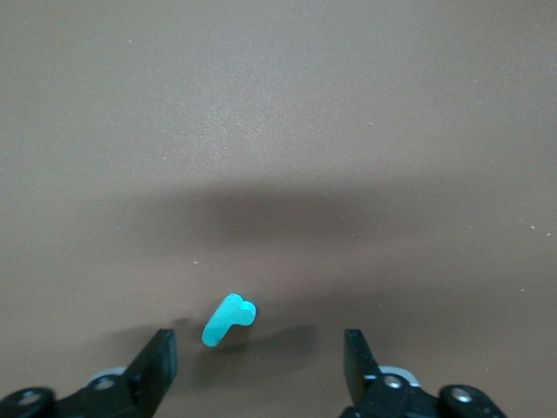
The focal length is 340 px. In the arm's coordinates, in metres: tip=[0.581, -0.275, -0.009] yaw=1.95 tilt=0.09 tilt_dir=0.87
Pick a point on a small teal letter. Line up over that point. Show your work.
Small teal letter: pixel (228, 319)
Where the gripper would land: (260, 340)
Offset right in the picture ≈ -0.013 m
Offset up in the picture ≈ 0.015 m
Picture right, in the arm's axes = (cos(yaw), sin(yaw)) = (cos(1.95), sin(1.95)) = (-0.370, 0.929)
Picture up, in the arm's axes = (-sin(yaw), cos(yaw)) = (-0.929, -0.370)
Move = offset right * picture right + offset up * picture up = -0.013 * (-0.370, 0.929) + 0.015 * (-0.929, -0.370) = (-0.009, -0.018) m
Target = tip + move = (0.581, -0.275) + (-0.009, -0.018) = (0.572, -0.293) m
Length of the move = sqrt((-0.009)^2 + (-0.018)^2) = 0.02012 m
Lined up to begin with (within 0.02 m)? 0.02012 >= 0.02, so no
